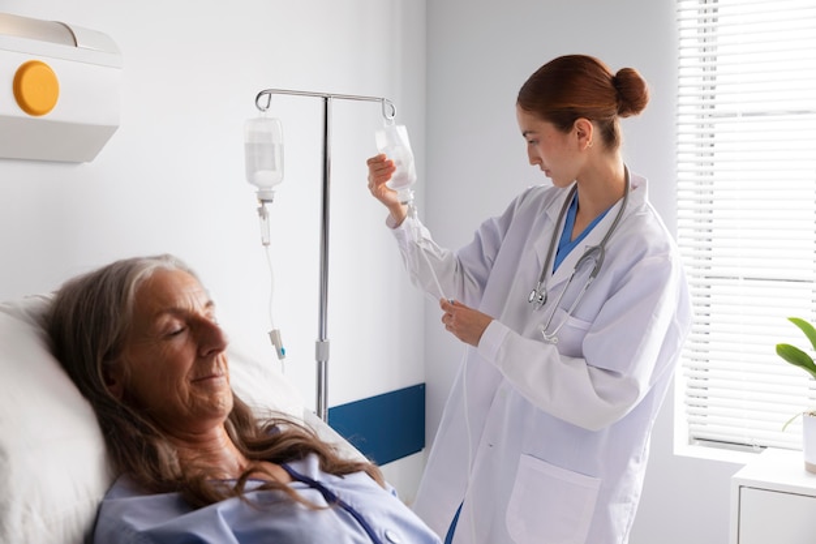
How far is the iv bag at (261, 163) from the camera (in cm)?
206.1
